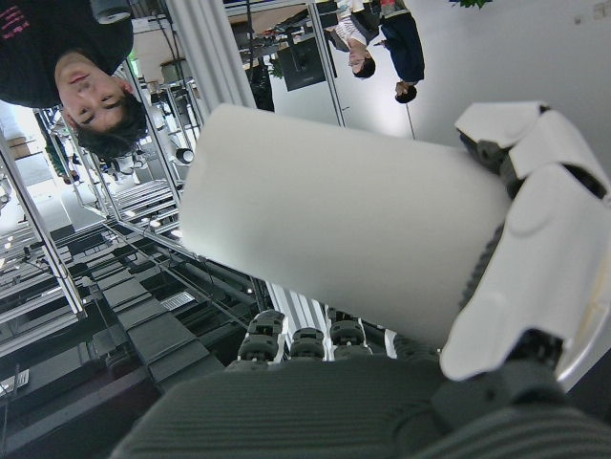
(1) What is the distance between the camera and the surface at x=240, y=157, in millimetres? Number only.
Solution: 138
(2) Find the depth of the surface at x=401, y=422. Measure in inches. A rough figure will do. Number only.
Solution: 3
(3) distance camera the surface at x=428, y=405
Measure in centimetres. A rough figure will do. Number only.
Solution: 9
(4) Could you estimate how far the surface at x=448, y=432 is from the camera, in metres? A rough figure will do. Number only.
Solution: 0.08
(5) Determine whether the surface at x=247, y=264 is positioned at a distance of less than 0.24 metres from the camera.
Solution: yes
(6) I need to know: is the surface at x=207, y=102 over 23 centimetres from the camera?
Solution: yes
